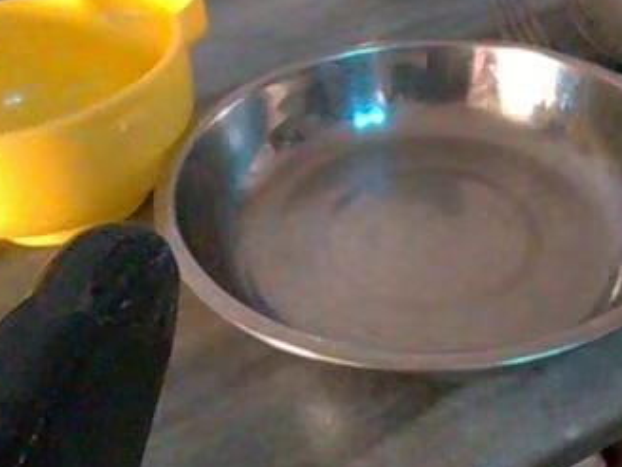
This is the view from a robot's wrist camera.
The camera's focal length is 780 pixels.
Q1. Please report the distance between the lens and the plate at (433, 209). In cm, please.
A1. ~25.3cm

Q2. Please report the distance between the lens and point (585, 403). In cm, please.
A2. ~19.1cm

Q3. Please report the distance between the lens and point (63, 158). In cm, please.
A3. ~22.0cm

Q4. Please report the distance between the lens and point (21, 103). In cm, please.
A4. ~29.5cm

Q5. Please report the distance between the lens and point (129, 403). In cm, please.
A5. ~8.5cm

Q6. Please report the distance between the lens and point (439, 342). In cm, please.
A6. ~20.8cm

